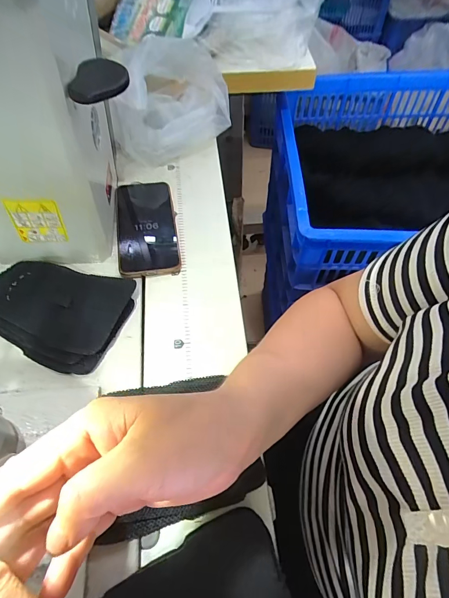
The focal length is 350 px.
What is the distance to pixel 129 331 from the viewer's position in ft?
1.288

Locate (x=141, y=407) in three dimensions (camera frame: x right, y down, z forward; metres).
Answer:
(-0.040, 0.053, 0.173)

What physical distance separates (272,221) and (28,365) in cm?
68.1

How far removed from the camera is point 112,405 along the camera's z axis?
0.174m

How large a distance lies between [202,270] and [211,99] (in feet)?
0.981

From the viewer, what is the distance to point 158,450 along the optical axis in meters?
0.157

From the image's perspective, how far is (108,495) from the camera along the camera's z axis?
0.488 ft

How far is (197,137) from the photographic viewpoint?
1.785ft

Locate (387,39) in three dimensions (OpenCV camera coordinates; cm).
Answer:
(71.7, -114.4, 155.8)

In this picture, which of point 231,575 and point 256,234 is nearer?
point 231,575

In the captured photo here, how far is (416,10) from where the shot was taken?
65.04 inches

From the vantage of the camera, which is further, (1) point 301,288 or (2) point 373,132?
(2) point 373,132

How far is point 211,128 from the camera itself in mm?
552

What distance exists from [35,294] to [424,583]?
397mm

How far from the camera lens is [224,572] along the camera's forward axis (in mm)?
278

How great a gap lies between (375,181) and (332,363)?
0.648m

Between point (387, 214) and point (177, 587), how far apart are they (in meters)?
0.704

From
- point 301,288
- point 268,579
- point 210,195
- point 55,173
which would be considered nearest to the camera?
point 268,579

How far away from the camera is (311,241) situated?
21.65 inches

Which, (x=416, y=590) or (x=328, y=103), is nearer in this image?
(x=416, y=590)

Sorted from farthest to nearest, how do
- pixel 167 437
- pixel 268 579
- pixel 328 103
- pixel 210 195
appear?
1. pixel 328 103
2. pixel 210 195
3. pixel 268 579
4. pixel 167 437

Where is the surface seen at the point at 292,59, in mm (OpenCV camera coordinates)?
(130, -456, 674)

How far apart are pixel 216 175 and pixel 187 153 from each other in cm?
5.5
